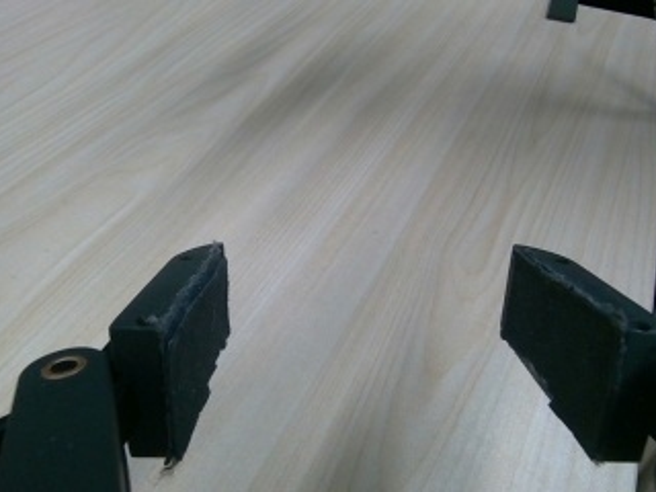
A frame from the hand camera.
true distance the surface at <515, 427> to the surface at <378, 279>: 74 millimetres
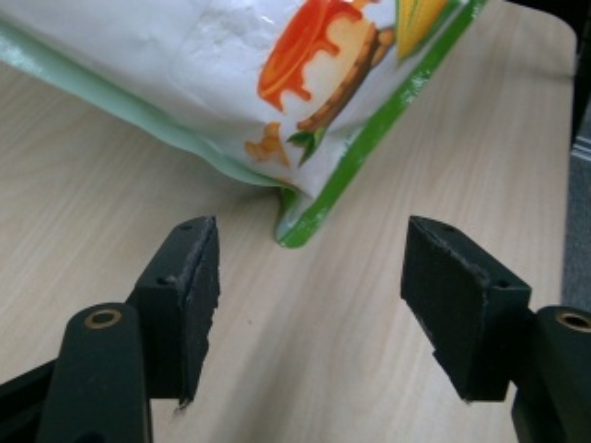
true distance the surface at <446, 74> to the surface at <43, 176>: 235 millimetres
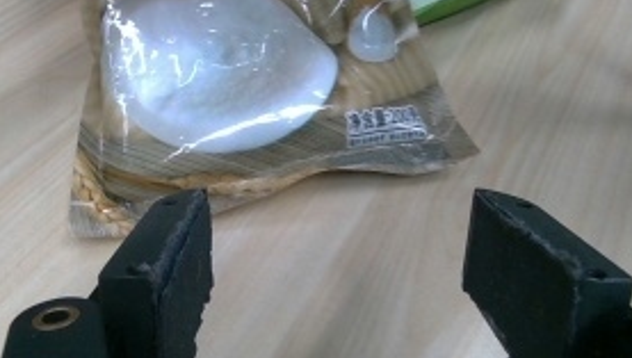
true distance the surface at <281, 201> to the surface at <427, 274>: 59 millimetres
